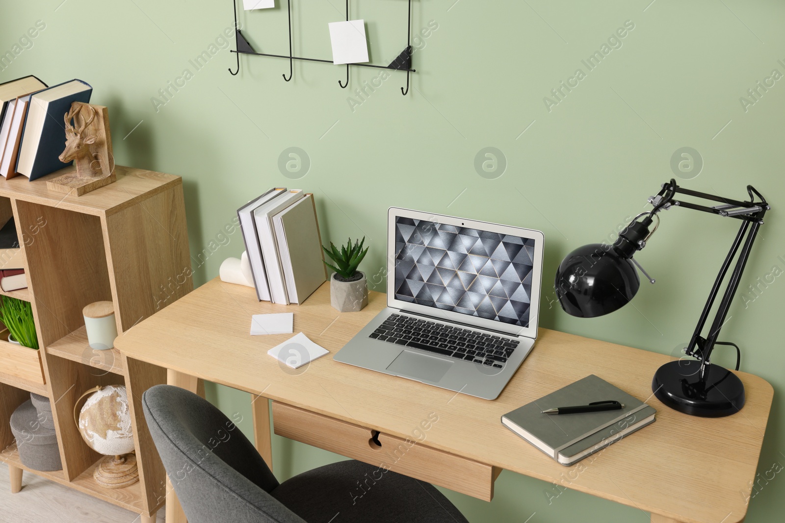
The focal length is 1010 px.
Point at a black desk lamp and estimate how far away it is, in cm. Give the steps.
Position in the image: (621, 283)
Opposite edges: (633, 219), (722, 415)
Size in the image = √((722 - 633)² + (415 - 219)²) = 215 px
True size ≈ 36.5 cm
Depth = focal length × true size / size in the image = 1010 × 36.5 / 215 = 171.5 cm
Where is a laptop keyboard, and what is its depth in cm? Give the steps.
Position in the image: (447, 339)
Opposite edges: (379, 327), (511, 354)
Size in the image = √((511 - 379)² + (354 - 327)²) = 135 px
True size ≈ 25.6 cm
Depth = focal length × true size / size in the image = 1010 × 25.6 / 135 = 191.5 cm
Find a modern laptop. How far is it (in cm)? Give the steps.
Position in the image: (453, 303)
Opposite edges: (393, 375), (519, 227)
Size in the image = √((519 - 393)² + (375 - 227)²) = 194 px
True size ≈ 37.2 cm
Depth = focal length × true size / size in the image = 1010 × 37.2 / 194 = 193.7 cm
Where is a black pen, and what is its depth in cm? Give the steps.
Position in the image: (587, 408)
Opposite edges: (541, 412), (623, 404)
Size in the image = √((623 - 541)² + (412 - 404)²) = 82 px
True size ≈ 13.9 cm
Depth = focal length × true size / size in the image = 1010 × 13.9 / 82 = 171.2 cm
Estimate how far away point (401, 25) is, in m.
1.955
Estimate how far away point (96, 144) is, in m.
2.185
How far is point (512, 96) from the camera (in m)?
1.915
